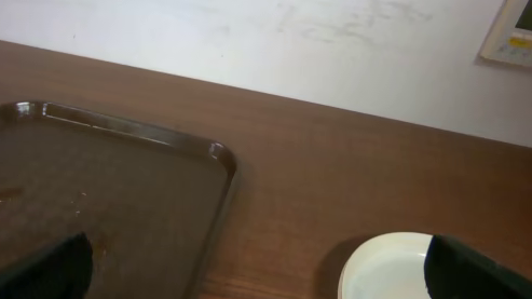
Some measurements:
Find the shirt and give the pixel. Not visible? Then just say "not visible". not visible
